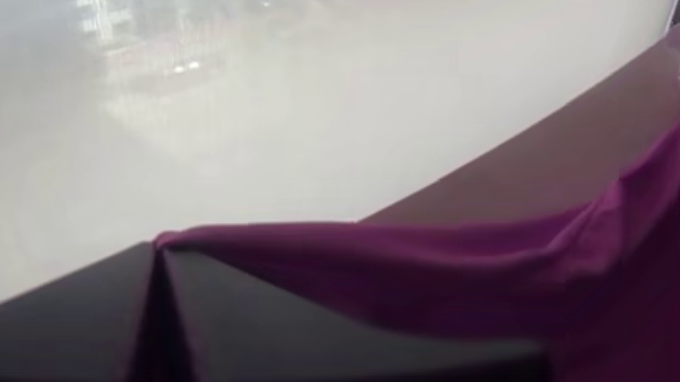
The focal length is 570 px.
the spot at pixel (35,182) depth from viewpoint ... 408 mm
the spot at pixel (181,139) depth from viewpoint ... 468 mm
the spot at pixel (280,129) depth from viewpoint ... 520 mm
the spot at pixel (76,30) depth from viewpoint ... 351 mm
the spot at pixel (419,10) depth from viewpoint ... 548 mm
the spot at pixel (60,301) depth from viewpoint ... 64 mm
